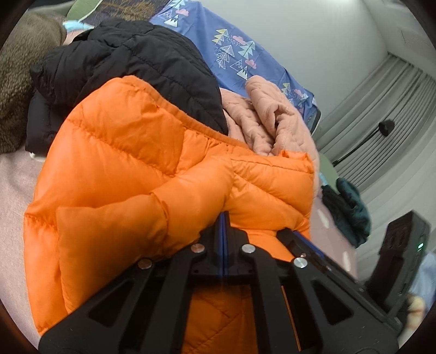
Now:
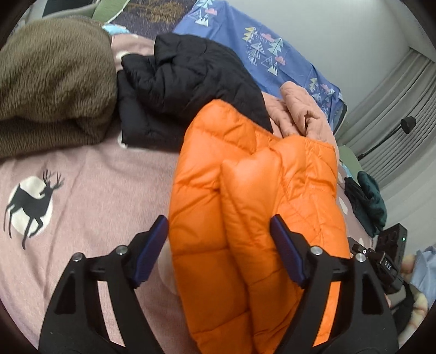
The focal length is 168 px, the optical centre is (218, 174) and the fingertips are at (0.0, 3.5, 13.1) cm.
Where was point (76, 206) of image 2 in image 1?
out of view
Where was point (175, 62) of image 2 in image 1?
[89, 37]
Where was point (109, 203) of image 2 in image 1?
[4, 231]
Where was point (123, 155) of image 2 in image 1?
[28, 166]
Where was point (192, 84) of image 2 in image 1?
[93, 57]
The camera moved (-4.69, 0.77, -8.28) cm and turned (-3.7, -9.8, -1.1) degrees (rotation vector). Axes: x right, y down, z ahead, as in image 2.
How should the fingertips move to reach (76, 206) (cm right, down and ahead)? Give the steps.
Match in image 1: out of view, so can't triangulate
Depth ≈ 13.5 cm
Right of the camera ≈ -16.0 cm
Down from the camera ≈ 3.6 cm
From the fingertips = (right, down, depth) − fingertips = (-16.0, 3.6, 13.5) − (0.0, 3.5, 13.1) = (-16.0, 0.1, 0.4) cm
Between the fingers? no
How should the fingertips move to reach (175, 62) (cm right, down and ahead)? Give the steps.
Match in image 1: (89, 37)
Lens distortion: too large to triangulate
Depth ≈ 16.5 cm
Right of the camera ≈ -5.2 cm
Down from the camera ≈ -13.4 cm
From the fingertips = (right, down, depth) − fingertips = (-5.2, -13.4, 16.5) − (0.0, 3.5, 13.1) = (-5.2, -16.9, 3.4) cm
Between the fingers? no
